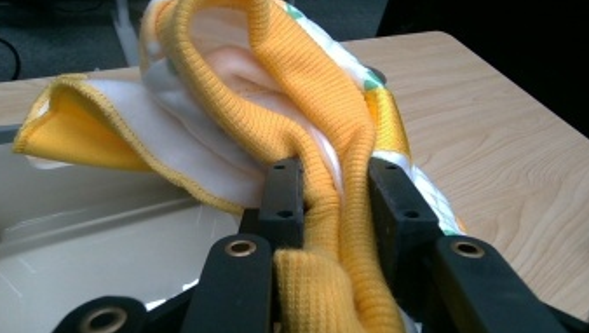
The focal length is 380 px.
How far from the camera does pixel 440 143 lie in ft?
1.486

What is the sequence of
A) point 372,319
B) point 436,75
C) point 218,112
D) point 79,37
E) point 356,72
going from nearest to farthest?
point 372,319, point 218,112, point 356,72, point 436,75, point 79,37

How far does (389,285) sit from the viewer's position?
8.2cm

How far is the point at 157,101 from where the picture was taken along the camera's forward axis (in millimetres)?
120

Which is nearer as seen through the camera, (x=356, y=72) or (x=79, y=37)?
(x=356, y=72)

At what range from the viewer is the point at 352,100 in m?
0.127

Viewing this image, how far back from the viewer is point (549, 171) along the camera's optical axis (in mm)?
465

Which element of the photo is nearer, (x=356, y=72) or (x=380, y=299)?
(x=380, y=299)

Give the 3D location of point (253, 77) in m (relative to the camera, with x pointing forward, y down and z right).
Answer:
(0.124, -0.029, -0.013)

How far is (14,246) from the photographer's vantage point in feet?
0.845

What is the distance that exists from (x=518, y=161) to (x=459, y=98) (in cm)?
12.1

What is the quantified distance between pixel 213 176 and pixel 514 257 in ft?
1.121

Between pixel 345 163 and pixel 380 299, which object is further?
pixel 345 163

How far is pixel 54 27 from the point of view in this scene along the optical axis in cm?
146.7

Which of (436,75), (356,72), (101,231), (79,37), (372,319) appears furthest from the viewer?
(79,37)

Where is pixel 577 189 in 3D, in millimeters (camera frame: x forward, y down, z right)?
(453, 27, 342)

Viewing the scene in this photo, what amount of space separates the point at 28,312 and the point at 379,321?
0.824 ft

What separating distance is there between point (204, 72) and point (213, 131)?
2.2 cm

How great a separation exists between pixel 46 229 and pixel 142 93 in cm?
20.8

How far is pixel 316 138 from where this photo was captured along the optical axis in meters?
0.120

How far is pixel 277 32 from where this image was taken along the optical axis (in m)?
0.117

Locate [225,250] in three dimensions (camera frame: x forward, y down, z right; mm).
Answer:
(71, 16, -13)

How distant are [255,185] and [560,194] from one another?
0.447 metres
